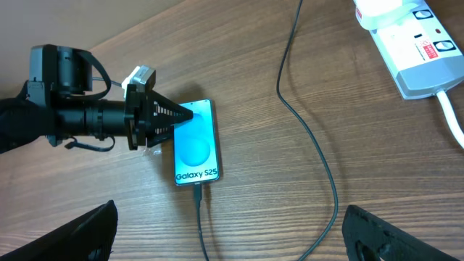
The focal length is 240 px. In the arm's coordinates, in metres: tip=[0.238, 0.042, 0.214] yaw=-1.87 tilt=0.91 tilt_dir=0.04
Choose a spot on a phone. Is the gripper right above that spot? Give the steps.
Phone: pixel (196, 144)
Spot straight below the gripper: (303, 227)
Error right in the image: about -0.151 m
Error up in the image: about 0.123 m
Image right, in the arm's axes = (cos(yaw), sin(yaw)) = (cos(-1.87), sin(-1.87)) = (-0.295, -0.956)
Image up, in the arm's axes = (-sin(yaw), cos(yaw)) = (0.956, -0.295)
Move = error right * image right + error up * image up = -0.151 * (-0.295, -0.956) + 0.123 * (0.956, -0.295) = (0.162, 0.108) m
Goal = tip + move = (0.238, 0.042) + (0.162, 0.108) = (0.400, 0.150) m
Length of the move = sqrt(0.162^2 + 0.108^2) = 0.195 m
Lined up (within 0.02 m)? 0.195 >= 0.02, so no
